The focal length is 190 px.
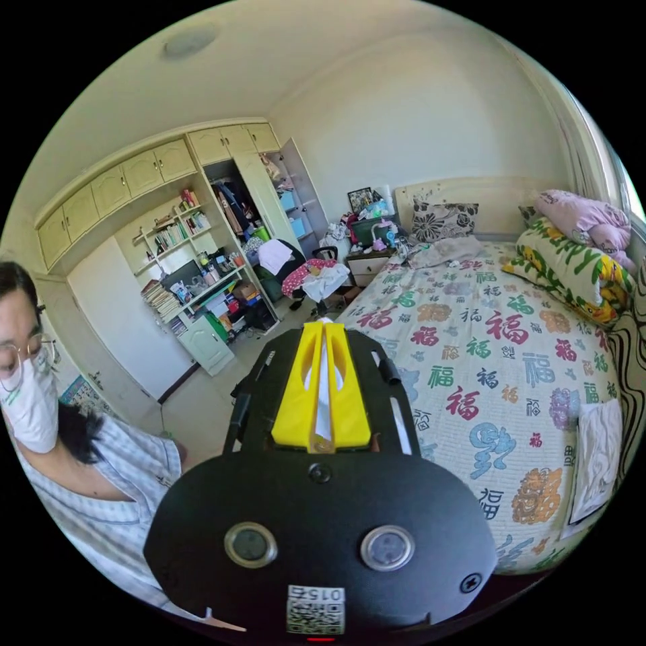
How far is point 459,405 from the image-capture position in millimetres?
442

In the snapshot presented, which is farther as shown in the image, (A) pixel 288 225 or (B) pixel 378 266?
(A) pixel 288 225

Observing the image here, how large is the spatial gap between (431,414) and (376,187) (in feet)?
7.466

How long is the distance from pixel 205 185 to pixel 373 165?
1902 millimetres

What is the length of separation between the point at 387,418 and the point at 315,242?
2.929 m

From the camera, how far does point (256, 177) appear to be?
1850mm

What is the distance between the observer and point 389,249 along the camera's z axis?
1.701m

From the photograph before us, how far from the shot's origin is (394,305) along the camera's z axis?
0.988 meters

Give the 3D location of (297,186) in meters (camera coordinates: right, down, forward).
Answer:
(-0.334, -1.979, 2.227)

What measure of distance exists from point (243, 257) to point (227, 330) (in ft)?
2.991

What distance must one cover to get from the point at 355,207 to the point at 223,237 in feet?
5.409

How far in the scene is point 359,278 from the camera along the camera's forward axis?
202.4cm

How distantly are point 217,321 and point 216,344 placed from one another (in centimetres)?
30.2

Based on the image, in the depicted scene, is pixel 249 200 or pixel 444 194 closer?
pixel 444 194

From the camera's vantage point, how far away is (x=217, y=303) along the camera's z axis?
2.077 m

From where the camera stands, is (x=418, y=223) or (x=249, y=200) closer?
(x=418, y=223)

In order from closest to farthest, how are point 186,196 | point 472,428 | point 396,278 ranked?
point 472,428 → point 396,278 → point 186,196

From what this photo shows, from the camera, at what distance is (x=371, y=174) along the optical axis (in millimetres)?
1697

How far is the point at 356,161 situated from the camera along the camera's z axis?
166.6 cm

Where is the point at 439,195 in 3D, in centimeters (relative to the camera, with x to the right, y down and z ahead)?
(115.7, -129.0, 138.1)

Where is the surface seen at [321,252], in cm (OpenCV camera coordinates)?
(0.5, -74.6, 180.4)

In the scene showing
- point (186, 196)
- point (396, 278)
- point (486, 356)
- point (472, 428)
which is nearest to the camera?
point (472, 428)

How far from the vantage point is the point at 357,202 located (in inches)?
78.01
